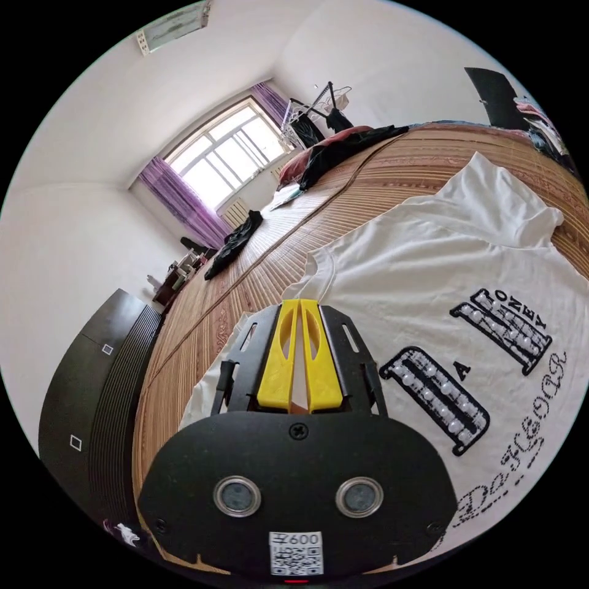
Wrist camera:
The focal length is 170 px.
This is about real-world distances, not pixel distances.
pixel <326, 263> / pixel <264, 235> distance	0.72 meters.
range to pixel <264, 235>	1.03 meters.
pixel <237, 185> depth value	4.20 meters.
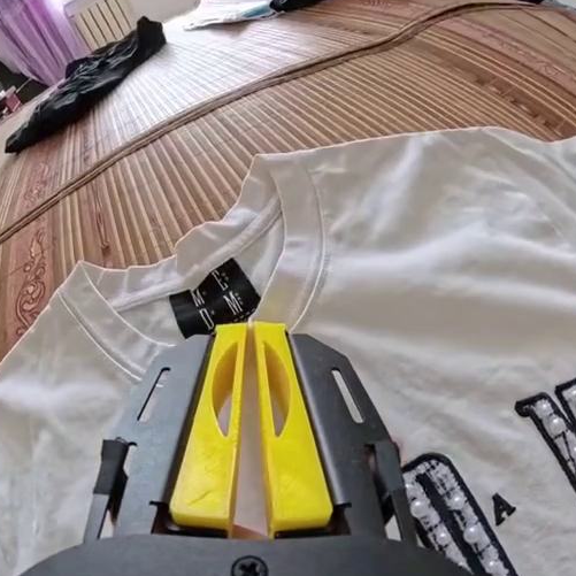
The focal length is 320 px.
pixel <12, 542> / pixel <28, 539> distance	0.03 meters.
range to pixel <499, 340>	0.26 meters.
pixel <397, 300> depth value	0.30 meters.
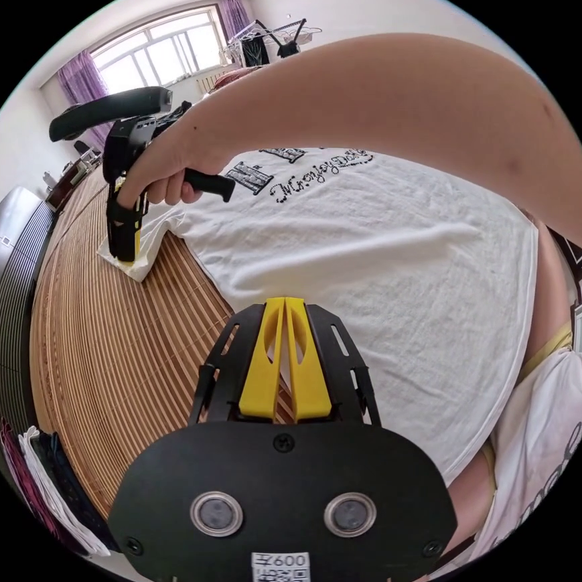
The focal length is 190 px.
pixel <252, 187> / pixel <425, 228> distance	0.43 meters.
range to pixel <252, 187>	0.44 meters.
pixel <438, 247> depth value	0.33 meters.
